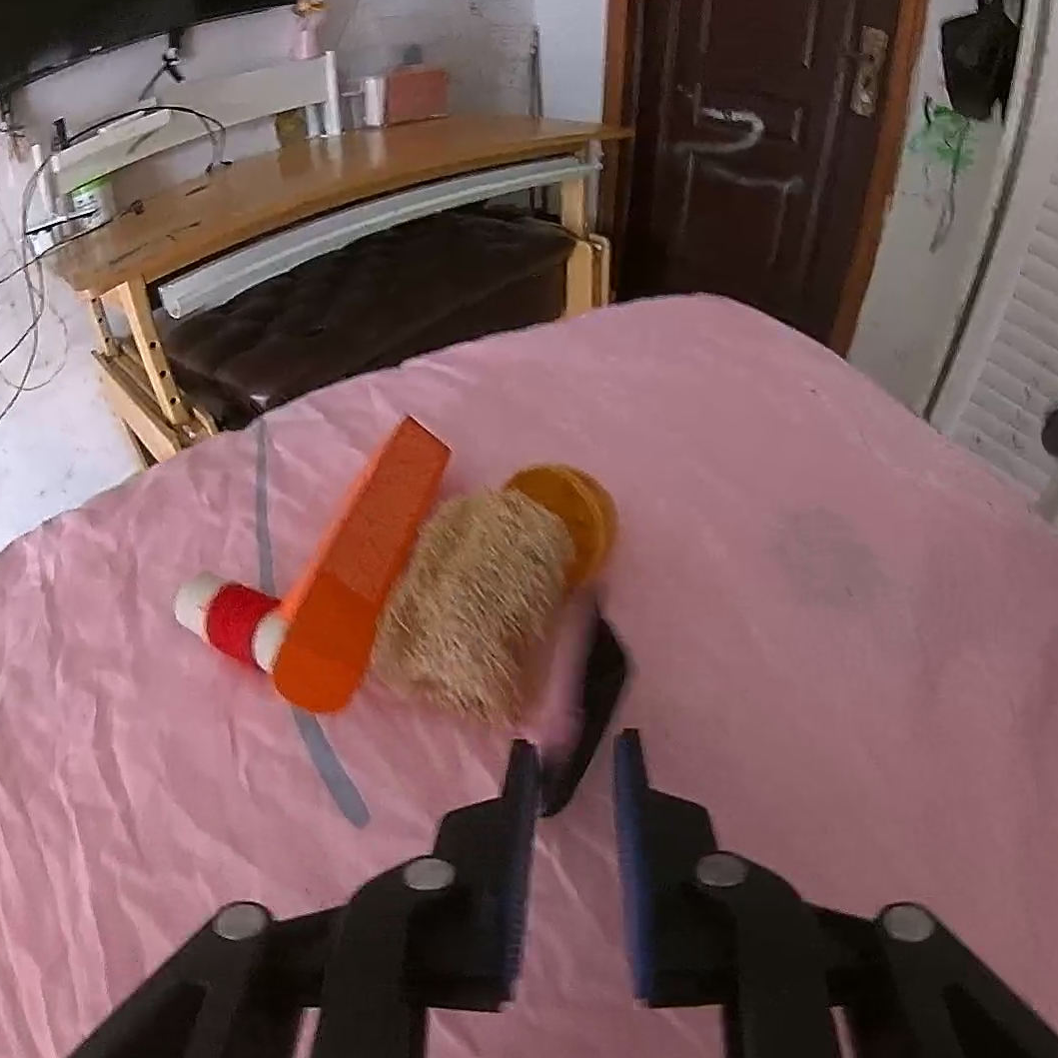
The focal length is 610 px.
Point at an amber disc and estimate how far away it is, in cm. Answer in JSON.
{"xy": [569, 514], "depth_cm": 19.1}
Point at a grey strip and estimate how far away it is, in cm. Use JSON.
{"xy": [331, 762], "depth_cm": 15.6}
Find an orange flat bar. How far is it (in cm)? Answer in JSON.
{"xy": [369, 573], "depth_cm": 15.8}
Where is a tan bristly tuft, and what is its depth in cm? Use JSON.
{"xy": [469, 611], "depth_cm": 15.2}
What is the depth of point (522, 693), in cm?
16.5
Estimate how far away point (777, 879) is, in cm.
7.5
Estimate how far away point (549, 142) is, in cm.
98.1
